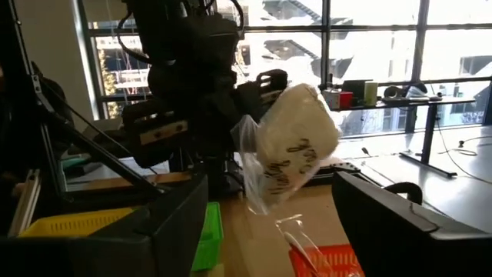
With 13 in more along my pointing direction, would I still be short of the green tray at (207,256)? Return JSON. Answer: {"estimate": false}
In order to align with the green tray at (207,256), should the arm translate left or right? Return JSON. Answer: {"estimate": "left"}
